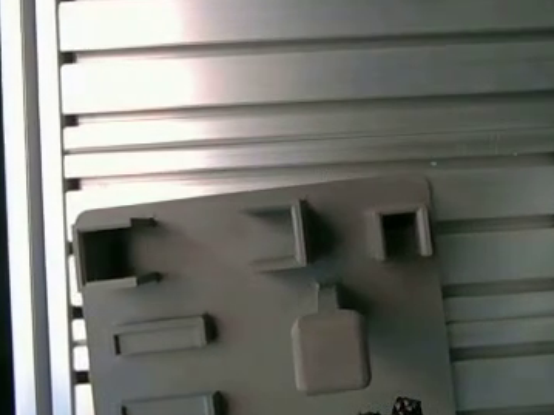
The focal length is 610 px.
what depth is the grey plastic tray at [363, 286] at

37.2 centimetres

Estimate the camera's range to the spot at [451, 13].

37.5 centimetres

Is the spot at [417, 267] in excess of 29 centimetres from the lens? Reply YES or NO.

YES

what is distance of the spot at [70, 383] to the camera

39.2 centimetres

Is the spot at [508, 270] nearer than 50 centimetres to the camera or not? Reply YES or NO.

YES

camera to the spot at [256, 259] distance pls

37.7 centimetres

